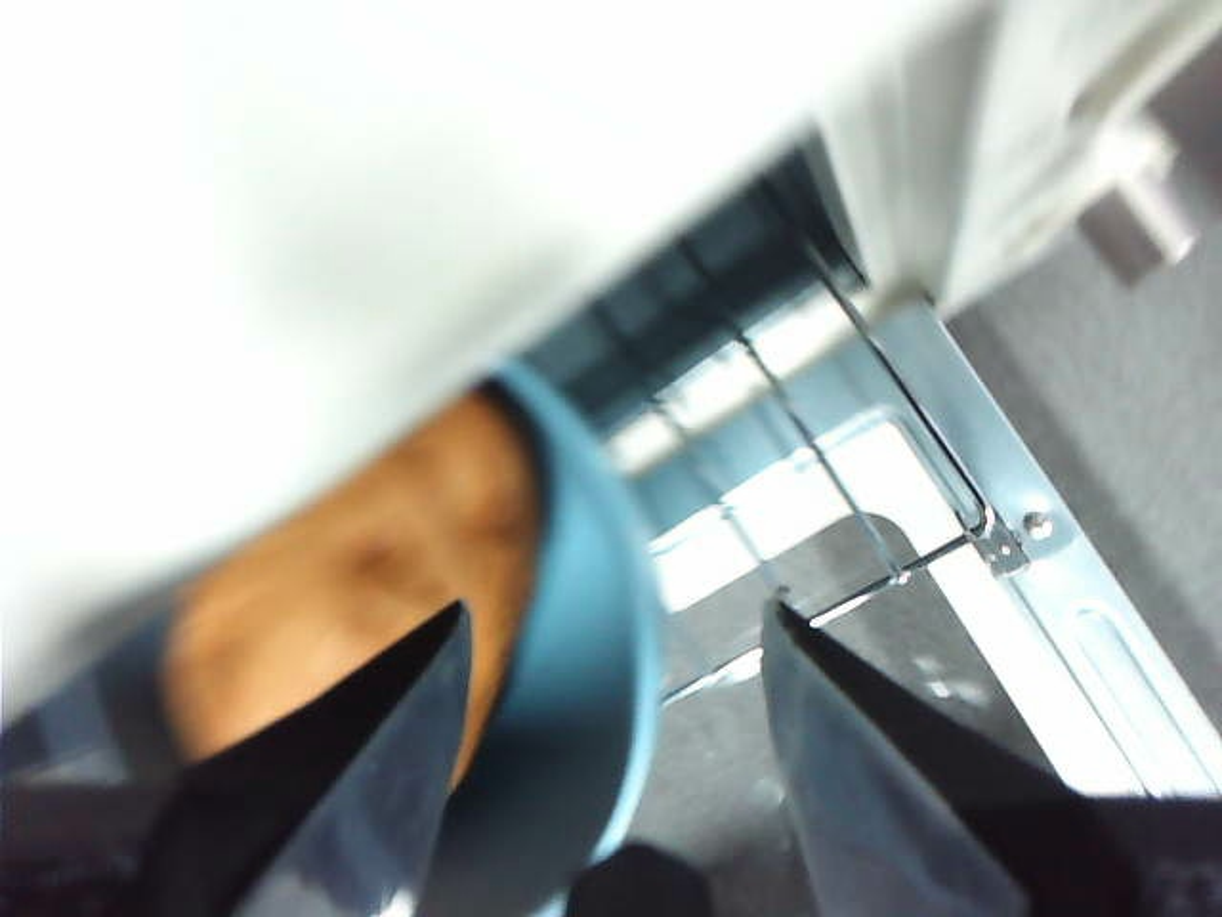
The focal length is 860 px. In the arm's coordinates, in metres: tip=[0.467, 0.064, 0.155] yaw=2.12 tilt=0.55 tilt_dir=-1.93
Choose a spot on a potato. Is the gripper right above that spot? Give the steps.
Potato: at (365, 575)
Where the gripper would land: (779, 567)
Offset right in the image: about -0.065 m
Offset up in the image: about 0.003 m
Image right, in the arm's axes = (cos(yaw), sin(yaw)) = (cos(2.12), sin(2.12)) = (-0.522, 0.853)
Image up, in the arm's axes = (-sin(yaw), cos(yaw)) = (-0.853, -0.522)
Move = offset right * image right + offset up * image up = -0.065 * (-0.522, 0.853) + 0.003 * (-0.853, -0.522) = (0.031, -0.057) m
Goal = tip + move = (0.467, 0.064) + (0.031, -0.057) = (0.498, 0.007) m
Length of the move = sqrt(0.031^2 + (-0.057)^2) = 0.065 m
Lined up (within 0.02 m)? 0.065 >= 0.02, so no
